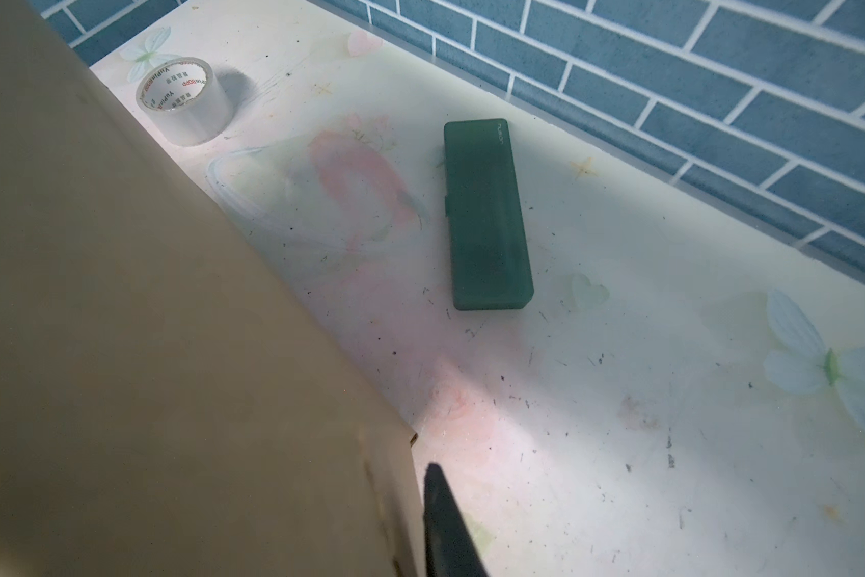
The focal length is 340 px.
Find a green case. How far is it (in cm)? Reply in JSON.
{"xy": [488, 242], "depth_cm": 31.8}
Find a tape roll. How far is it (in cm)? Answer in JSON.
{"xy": [193, 112], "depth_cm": 40.1}
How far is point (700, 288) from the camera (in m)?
0.31
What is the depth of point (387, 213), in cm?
36.9
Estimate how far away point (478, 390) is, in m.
0.29
